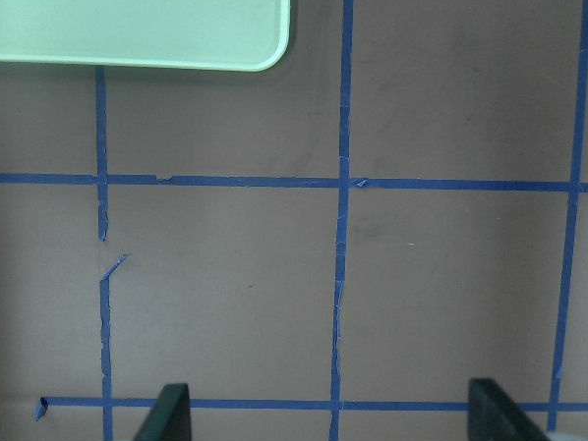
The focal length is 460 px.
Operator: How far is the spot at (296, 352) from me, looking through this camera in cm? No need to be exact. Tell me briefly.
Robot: The spot at (296, 352) has a depth from the camera of 48 centimeters.
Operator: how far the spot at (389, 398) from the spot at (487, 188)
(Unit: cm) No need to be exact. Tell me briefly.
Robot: As the crow flies, the spot at (389, 398) to the spot at (487, 188) is 24 centimeters.
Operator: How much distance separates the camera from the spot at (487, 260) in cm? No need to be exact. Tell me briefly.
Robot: The spot at (487, 260) lies at roughly 47 centimeters from the camera.
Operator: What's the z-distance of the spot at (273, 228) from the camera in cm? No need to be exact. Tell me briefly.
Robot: From where the picture was taken, the spot at (273, 228) is about 47 centimeters away.
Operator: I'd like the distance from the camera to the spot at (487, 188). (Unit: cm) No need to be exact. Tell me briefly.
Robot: The estimated depth of the spot at (487, 188) from the camera is 46 centimeters.
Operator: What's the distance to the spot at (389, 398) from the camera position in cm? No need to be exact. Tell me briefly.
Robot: Relative to the camera, the spot at (389, 398) sits at a depth of 49 centimeters.
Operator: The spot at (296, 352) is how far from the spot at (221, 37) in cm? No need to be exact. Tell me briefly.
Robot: The spot at (221, 37) and the spot at (296, 352) sit about 33 centimeters from each other.
